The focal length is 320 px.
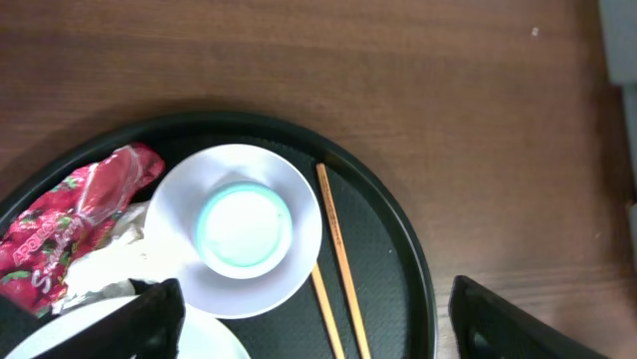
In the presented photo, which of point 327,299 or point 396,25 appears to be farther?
point 396,25

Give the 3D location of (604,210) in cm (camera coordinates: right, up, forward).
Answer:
(34.8, -3.8, 39.0)

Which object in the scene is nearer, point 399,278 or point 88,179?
point 88,179

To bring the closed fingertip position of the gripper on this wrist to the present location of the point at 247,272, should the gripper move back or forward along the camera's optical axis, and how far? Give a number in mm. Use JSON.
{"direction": "forward", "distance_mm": 92}

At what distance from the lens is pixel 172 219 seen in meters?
0.24

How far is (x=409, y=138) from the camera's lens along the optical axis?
33.4 centimetres

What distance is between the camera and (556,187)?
1.234 ft

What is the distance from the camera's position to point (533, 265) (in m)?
0.35

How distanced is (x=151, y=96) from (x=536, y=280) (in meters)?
0.43

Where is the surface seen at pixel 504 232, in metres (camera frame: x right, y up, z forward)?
(0.200, -0.057, 0.349)

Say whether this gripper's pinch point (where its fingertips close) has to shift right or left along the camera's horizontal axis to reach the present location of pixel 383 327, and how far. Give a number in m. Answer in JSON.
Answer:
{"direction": "right", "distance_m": 0.060}

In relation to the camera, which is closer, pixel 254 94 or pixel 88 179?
pixel 88 179

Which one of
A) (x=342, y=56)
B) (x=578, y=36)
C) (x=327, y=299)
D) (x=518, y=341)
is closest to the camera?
(x=518, y=341)

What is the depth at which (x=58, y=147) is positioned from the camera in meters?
0.25

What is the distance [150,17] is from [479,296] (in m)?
0.33

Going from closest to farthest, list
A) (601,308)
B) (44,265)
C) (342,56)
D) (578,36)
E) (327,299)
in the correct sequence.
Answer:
(44,265) → (327,299) → (342,56) → (601,308) → (578,36)

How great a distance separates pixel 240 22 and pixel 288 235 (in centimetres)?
21.8

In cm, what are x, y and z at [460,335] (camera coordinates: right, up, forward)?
(3.9, -4.3, 9.0)

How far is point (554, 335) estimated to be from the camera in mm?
61

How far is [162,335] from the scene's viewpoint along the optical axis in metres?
0.08

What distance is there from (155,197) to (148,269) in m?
0.06

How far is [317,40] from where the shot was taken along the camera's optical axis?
321 millimetres

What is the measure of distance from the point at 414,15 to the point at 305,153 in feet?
0.68

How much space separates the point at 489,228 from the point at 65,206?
1.259ft

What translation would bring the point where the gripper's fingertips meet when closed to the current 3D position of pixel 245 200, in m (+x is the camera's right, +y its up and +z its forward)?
(-0.043, 0.021, 0.095)

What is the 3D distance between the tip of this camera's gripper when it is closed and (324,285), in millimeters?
201

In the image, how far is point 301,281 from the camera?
0.23 m
